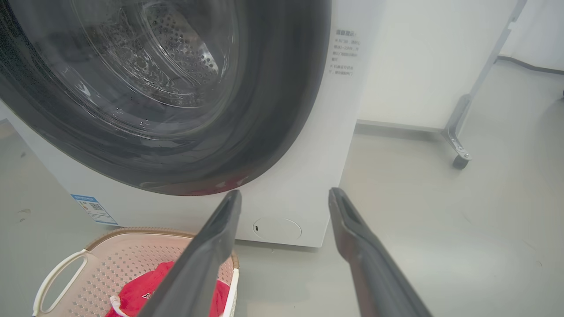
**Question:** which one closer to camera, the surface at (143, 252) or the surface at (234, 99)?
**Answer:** The surface at (234, 99).

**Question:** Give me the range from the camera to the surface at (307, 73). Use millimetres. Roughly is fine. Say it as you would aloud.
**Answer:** Two hundred twelve millimetres.

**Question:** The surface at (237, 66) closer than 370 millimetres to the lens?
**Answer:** Yes.

